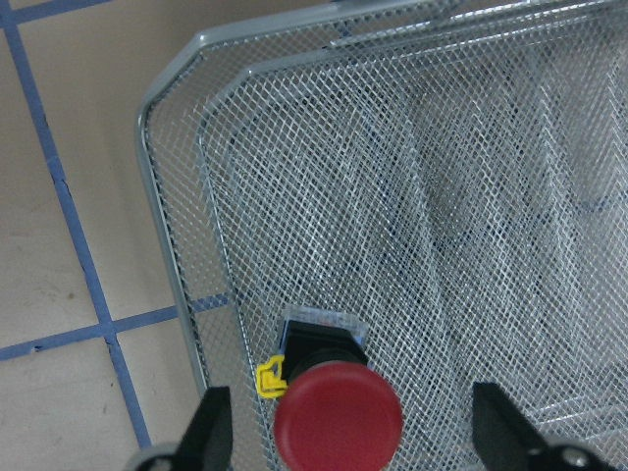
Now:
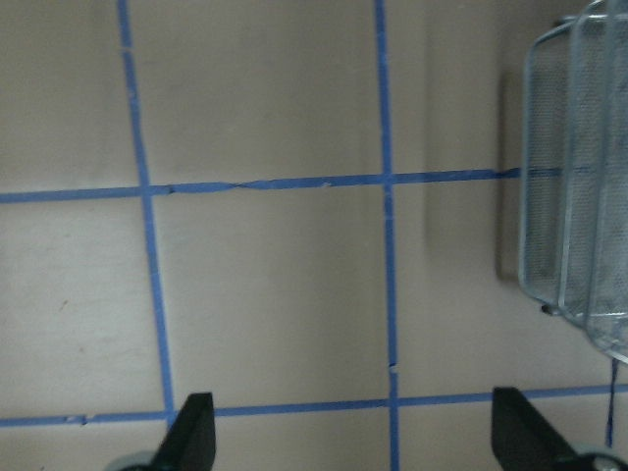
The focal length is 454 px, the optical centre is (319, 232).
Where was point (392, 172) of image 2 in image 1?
[110, 320]
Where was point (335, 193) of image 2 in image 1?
[46, 359]
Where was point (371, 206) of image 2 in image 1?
[96, 365]
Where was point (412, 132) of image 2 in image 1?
[121, 268]
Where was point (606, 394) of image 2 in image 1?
out of view
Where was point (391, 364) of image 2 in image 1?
out of view
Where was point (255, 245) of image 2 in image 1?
out of view
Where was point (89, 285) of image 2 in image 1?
out of view
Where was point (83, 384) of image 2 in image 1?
out of view
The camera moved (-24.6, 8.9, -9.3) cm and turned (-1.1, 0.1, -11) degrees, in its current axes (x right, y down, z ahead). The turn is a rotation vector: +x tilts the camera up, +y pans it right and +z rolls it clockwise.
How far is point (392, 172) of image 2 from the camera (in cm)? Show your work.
In image 1: (110, 320)
Lens distortion: small
Corrected for the turn = (110, 320) rotated by (1.1, -0.1, 11) degrees = (98, 270)
Disparity in x = 98 - 392 = -294 px
Pixels from centre = 98 - 319 = -221 px
Depth = (focal length * move right - pixels from centre * move ahead) / disparity = (454 * (-24.6) - (-221) * (-9.3)) / (-294) = (-11168.4 - 2055.3) / (-294) = -13223.7 / (-294) = 45.0 cm
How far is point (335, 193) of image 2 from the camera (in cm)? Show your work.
In image 1: (46, 359)
Lens distortion: small
Corrected for the turn = (46, 359) rotated by (1.1, -0.1, 11) degrees = (28, 296)
Disparity in x = 28 - 335 = -307 px
Pixels from centre = 28 - 319 = -291 px
Depth = (focal length * move right - pixels from centre * move ahead) / disparity = (454 * (-24.6) - (-291) * (-9.3)) / (-307) = (-11168.4 - 2706.3) / (-307) = -13874.7 / (-307) = 45.2 cm
